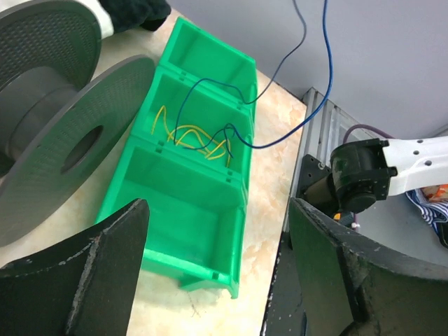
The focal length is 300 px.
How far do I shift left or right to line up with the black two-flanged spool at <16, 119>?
15.1 cm to the left
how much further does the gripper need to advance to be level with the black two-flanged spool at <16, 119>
approx. 9.0 cm
